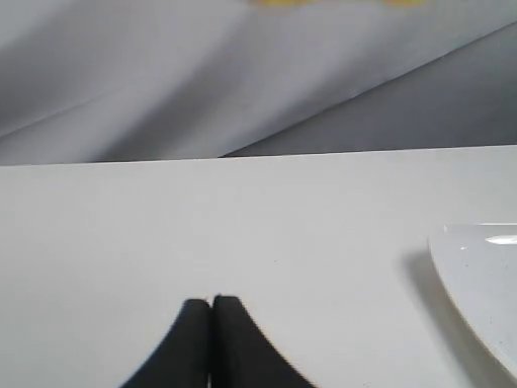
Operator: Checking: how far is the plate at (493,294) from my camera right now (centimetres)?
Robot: The depth is 40 centimetres.
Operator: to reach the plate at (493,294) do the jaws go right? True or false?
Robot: True.
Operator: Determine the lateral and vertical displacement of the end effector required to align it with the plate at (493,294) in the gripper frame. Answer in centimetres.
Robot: The gripper should go 22 centimetres right and 12 centimetres down.
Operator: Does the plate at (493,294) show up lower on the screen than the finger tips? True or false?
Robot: False.
